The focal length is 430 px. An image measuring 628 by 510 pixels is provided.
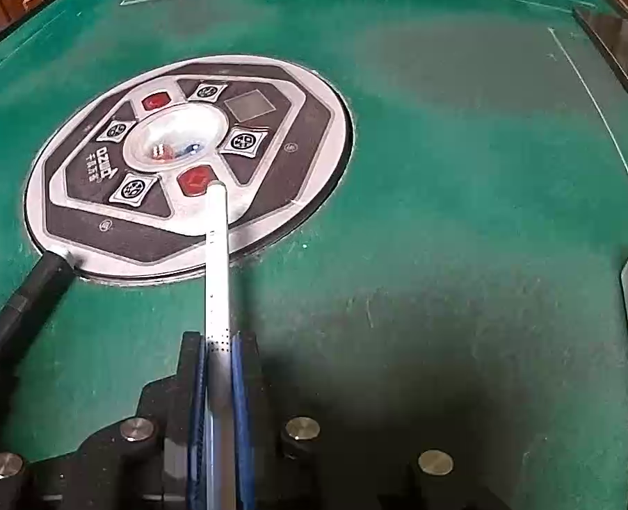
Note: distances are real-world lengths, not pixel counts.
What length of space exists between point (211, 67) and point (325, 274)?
18.9 cm

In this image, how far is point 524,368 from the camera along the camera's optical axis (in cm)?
13.8

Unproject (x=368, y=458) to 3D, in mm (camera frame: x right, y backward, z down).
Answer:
(12, -73, 38)

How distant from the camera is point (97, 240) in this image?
7.18 inches

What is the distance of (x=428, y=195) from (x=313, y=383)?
0.099m

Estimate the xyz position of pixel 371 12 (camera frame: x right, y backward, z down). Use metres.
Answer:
(0.057, -0.318, -0.200)

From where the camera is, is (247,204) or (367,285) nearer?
(367,285)

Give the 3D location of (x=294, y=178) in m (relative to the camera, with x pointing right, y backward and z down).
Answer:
(-0.009, -0.198, -0.036)

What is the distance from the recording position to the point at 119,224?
0.187m

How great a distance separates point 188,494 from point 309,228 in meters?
0.129

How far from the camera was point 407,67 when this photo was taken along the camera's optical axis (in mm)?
258

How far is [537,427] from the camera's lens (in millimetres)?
125

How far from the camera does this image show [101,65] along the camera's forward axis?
30.2 centimetres

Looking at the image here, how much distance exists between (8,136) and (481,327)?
1.070 ft

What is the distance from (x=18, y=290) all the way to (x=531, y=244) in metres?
0.223

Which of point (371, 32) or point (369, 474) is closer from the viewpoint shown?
point (369, 474)

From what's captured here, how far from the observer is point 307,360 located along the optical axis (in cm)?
14.6

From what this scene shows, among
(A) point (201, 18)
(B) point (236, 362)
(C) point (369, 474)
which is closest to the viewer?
(C) point (369, 474)

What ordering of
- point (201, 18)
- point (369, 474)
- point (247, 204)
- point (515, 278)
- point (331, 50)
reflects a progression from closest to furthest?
1. point (369, 474)
2. point (515, 278)
3. point (247, 204)
4. point (331, 50)
5. point (201, 18)

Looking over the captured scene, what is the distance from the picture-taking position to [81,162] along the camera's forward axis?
220mm

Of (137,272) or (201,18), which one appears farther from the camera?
(201,18)

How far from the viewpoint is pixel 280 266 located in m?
0.170

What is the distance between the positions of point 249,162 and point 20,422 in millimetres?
160
